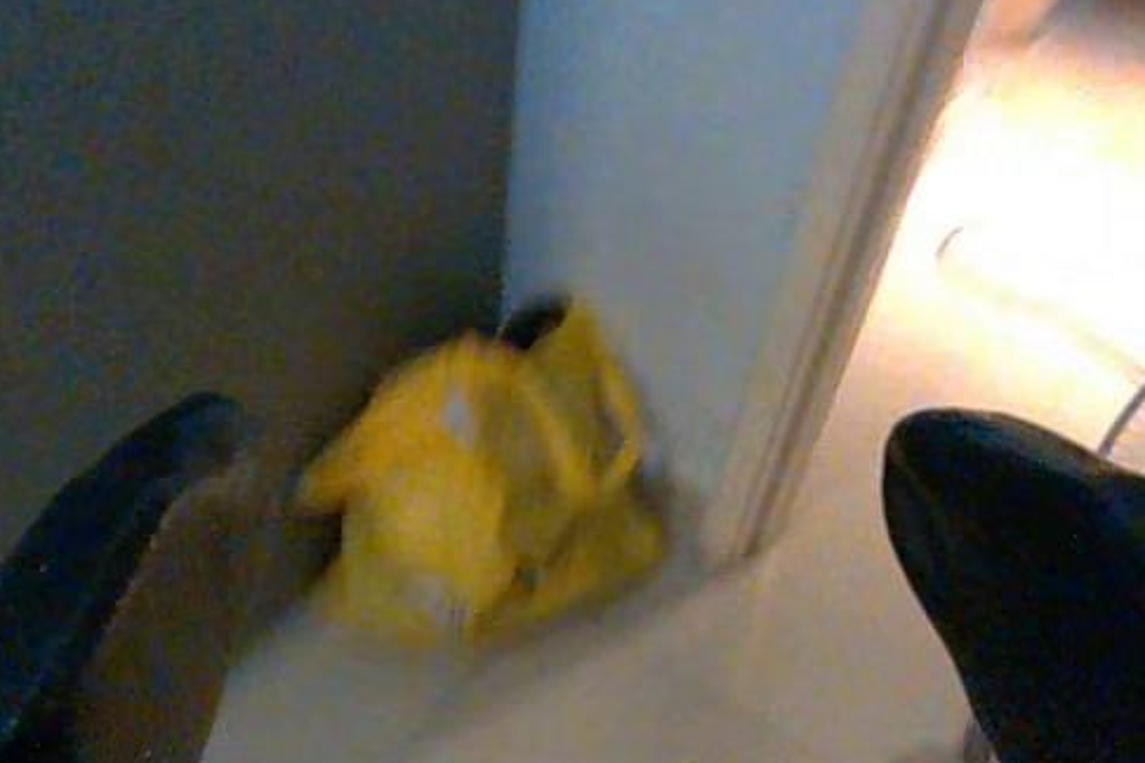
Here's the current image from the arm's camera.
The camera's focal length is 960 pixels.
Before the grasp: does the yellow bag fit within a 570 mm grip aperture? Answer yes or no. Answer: yes
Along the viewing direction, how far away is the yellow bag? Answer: 752 mm
